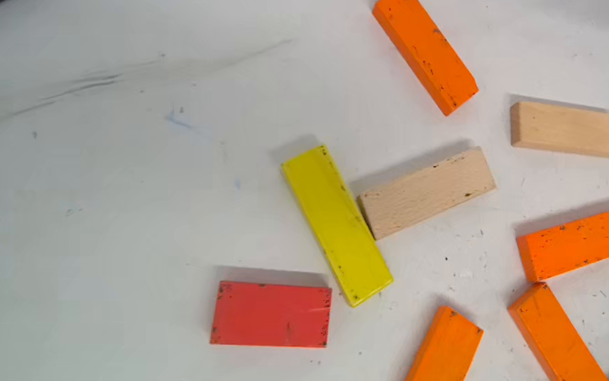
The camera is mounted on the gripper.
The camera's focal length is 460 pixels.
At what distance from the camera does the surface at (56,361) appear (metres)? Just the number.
0.274
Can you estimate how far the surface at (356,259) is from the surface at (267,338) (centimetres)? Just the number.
6.2
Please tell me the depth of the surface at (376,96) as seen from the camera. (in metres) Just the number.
0.309
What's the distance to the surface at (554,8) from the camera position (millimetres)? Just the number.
335
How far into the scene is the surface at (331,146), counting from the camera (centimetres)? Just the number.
30.2
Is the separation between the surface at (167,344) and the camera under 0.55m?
yes
